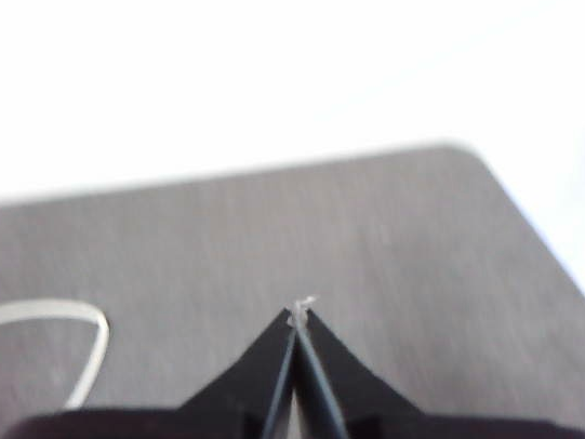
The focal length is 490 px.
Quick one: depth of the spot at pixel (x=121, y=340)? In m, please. The spot at pixel (x=121, y=340) sits about 0.511 meters away.
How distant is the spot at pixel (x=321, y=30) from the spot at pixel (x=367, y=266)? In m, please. It's about 0.290 meters.
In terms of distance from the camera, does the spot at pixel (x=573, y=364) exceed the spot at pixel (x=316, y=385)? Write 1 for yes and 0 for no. 1
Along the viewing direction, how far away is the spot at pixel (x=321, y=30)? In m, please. About 0.594 meters from the camera.
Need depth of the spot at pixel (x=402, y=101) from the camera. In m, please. Looks like 0.677 meters.
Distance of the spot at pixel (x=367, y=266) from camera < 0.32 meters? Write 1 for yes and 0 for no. 0
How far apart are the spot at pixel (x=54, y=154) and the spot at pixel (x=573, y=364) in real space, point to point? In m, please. Best guess: 0.649 meters.
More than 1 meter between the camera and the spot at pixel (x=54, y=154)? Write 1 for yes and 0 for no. 0
